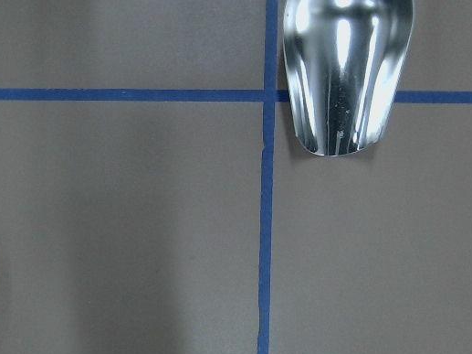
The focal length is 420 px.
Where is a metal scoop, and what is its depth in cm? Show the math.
Pixel: (345, 65)
Opposite edges: (287, 78), (399, 78)
Size in pixels = 399 - 287 = 112 px
Real size: about 8.4 cm
Depth = focal length * real size / size in pixels = 420 * 8.4 / 112 = 31.5 cm
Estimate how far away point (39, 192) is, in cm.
36.6
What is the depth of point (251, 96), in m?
0.356
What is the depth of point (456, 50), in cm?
34.8
